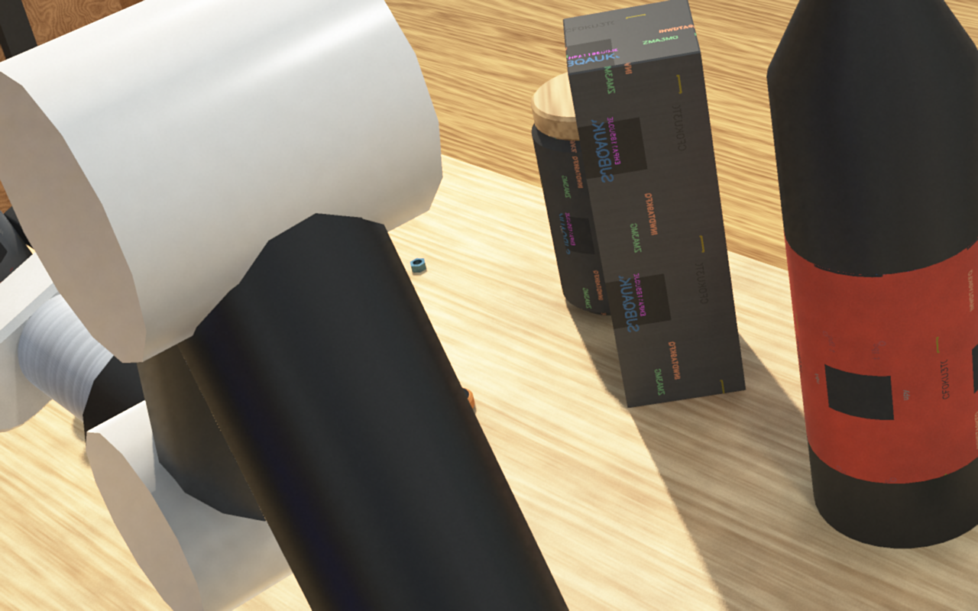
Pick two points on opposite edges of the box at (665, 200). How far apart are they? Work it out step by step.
True span ≈ 6.5 cm
Edges: (592, 212), (719, 193)
Span in the image = √((719 - 592)² + (212 - 193)²) = 128 px
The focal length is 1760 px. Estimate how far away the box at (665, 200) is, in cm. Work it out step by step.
Depth = focal length × true span / span in the image = 1760 × 6.5 / 128 = 89.4 cm
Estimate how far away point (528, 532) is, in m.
0.523
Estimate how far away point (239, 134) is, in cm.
46.2
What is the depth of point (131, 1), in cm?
356.4
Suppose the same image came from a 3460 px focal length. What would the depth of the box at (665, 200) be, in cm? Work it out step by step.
Depth = focal length × true span / span in the image = 3460 × 6.5 / 128 = 175.7 cm
